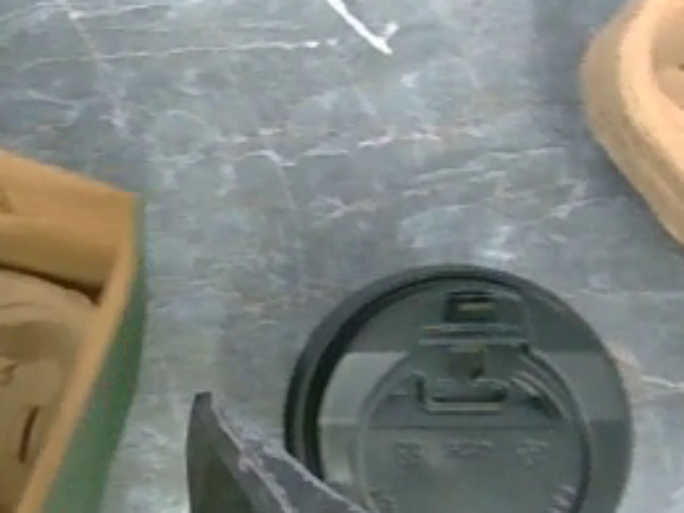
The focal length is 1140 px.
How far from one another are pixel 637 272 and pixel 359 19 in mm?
136

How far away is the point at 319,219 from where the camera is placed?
43.2 centimetres

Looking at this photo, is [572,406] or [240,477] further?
[572,406]

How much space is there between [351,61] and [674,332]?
15.1 cm

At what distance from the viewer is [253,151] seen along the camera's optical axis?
0.431 m

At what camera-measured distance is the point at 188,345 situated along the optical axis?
16.47 inches

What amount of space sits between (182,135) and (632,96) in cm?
15.1

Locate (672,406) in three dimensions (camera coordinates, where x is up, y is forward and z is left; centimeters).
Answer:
(-5.4, 44.6, -11.2)

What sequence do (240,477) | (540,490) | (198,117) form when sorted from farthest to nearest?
1. (198,117)
2. (540,490)
3. (240,477)

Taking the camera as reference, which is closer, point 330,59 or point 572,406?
point 572,406

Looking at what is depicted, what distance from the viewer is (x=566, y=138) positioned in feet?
1.481

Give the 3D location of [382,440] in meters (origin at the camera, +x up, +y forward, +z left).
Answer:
(-0.048, 0.307, -0.009)

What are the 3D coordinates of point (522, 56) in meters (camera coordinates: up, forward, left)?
(0.073, 0.452, -0.062)

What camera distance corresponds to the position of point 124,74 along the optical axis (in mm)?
426

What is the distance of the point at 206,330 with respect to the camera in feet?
1.379

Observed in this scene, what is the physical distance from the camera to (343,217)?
434 millimetres

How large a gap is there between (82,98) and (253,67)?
0.213 feet

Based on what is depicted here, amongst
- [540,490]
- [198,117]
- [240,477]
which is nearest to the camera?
[240,477]

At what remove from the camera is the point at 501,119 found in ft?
1.471

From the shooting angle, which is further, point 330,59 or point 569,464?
point 330,59

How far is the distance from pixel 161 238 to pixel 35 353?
0.067m

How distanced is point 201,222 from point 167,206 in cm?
1.4

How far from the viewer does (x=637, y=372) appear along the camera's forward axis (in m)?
0.445
